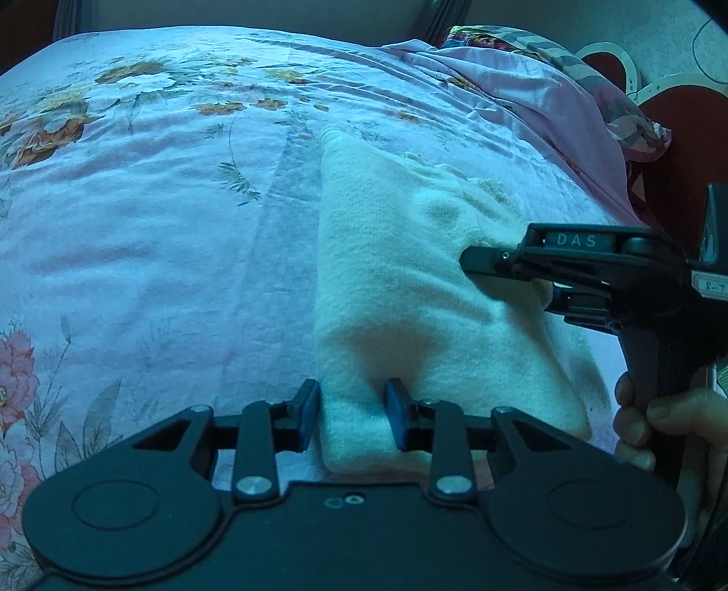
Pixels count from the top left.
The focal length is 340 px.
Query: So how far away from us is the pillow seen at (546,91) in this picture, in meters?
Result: 0.576 meters.
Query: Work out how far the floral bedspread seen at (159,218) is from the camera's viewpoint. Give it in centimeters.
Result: 20.0 centimeters.
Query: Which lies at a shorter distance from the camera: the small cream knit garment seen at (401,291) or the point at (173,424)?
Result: The point at (173,424).
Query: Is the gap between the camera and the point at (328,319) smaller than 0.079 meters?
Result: No.
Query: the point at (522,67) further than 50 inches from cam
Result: No.
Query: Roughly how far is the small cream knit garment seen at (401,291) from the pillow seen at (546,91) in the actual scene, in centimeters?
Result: 76.6 centimeters.
